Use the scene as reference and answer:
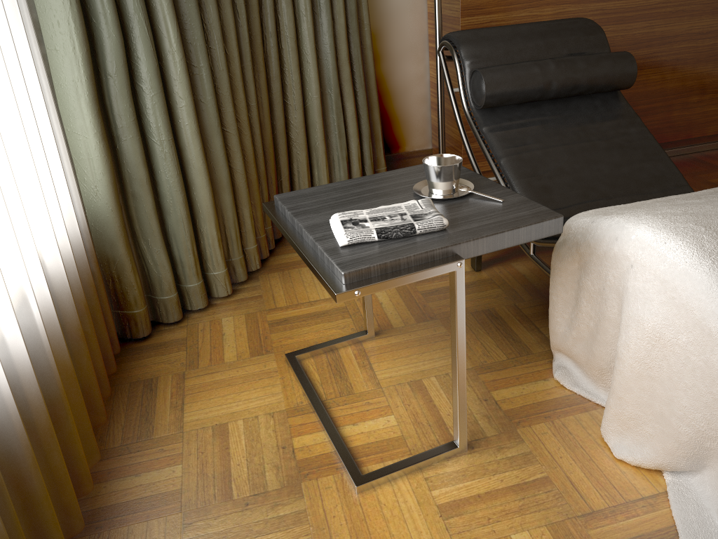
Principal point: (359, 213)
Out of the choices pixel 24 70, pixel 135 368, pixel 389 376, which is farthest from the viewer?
pixel 135 368

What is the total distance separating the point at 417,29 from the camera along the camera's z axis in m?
3.08

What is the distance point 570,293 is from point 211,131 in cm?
121

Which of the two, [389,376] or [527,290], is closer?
[389,376]

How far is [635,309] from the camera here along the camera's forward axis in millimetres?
1285

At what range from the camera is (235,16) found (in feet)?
7.01

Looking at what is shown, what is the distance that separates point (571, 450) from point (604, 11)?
212 cm

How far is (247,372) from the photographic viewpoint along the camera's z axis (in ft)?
5.81

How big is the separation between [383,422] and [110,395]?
773 mm

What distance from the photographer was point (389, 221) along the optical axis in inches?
52.5

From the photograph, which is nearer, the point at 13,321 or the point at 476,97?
the point at 13,321

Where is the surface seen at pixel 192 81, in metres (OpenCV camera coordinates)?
(-0.53, -0.42, 1.97)

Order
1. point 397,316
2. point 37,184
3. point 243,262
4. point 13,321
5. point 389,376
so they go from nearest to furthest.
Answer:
point 13,321, point 37,184, point 389,376, point 397,316, point 243,262

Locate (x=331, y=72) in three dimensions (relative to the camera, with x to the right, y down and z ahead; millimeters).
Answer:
(-117, -595, 2613)

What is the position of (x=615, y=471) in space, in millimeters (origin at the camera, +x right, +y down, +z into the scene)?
(555, 556, 1338)

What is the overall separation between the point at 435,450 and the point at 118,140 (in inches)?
47.7

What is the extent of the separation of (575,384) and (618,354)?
0.91ft

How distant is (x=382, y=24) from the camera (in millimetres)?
3029

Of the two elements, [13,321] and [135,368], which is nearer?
[13,321]

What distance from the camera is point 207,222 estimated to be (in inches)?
80.6

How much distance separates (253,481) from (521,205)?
0.87 meters

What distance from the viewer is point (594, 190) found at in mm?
1890

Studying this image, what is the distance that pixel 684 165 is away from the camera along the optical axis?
3056 mm
